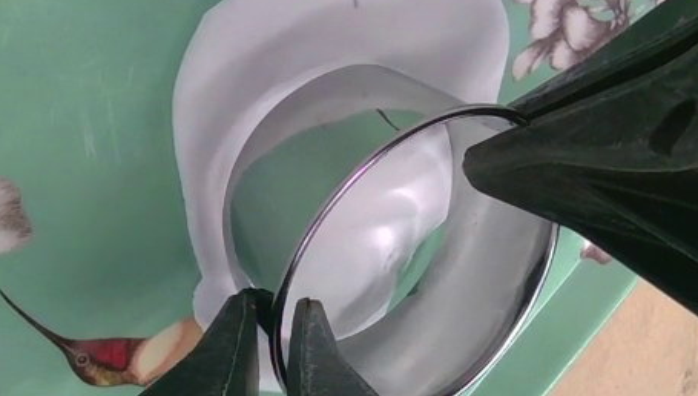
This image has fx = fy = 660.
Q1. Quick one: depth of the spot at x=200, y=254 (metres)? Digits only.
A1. 0.169

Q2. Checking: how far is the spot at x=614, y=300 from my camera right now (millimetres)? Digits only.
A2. 250

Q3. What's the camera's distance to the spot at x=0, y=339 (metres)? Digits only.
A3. 0.150

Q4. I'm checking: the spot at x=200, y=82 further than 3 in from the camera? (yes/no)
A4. yes

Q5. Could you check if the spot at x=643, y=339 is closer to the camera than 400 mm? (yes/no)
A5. yes

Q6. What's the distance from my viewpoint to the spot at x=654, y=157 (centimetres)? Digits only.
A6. 10.3

